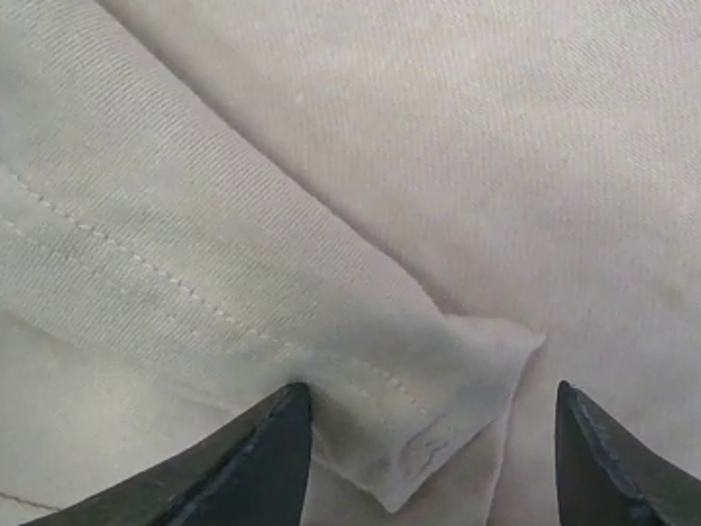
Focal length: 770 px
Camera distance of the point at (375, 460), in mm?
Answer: About 148 mm
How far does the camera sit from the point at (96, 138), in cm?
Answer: About 13 cm
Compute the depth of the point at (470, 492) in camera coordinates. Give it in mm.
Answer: About 156 mm
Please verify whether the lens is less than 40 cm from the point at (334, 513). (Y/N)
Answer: Y
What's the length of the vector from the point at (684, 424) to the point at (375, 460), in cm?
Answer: About 7 cm
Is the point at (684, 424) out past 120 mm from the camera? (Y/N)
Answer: Y
